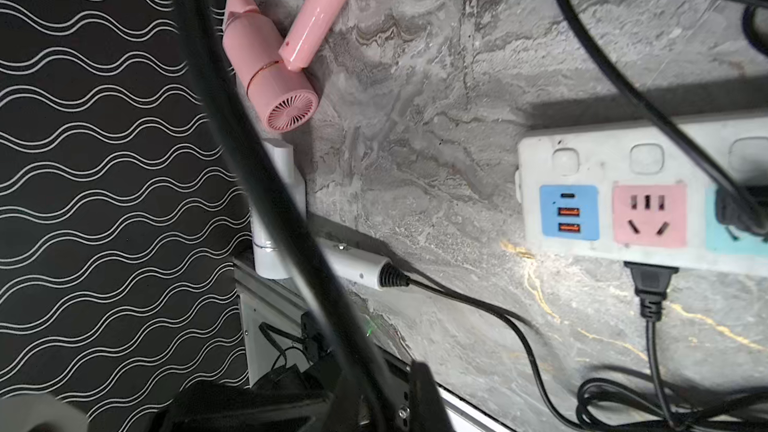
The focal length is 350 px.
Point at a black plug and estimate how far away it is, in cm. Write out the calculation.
Position in the image: (652, 278)
Endpoints: (644, 319), (651, 265)
Size in the image = √((651 − 644)² + (319 − 265)²) = 54 px
Actual size ≈ 3.6 cm
Depth = focal length × actual size / size in the image = 350 × 3.6 / 54 = 23.3 cm
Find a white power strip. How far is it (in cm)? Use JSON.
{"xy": [614, 195], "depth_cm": 20.9}
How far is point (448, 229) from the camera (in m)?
0.33
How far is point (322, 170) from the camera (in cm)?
42.3
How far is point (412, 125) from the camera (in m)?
0.33
